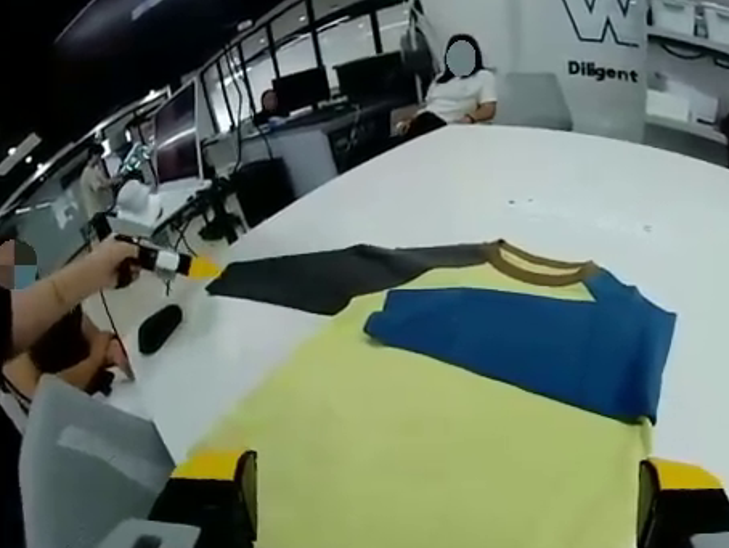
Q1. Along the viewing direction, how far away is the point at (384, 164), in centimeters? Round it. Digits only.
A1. 84

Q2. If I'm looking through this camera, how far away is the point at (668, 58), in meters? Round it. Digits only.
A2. 1.24

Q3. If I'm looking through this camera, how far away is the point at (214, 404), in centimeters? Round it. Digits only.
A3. 33

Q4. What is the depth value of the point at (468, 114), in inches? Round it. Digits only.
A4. 66

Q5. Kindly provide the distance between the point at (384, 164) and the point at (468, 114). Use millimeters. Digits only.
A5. 1139

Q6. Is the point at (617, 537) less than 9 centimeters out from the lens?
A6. no

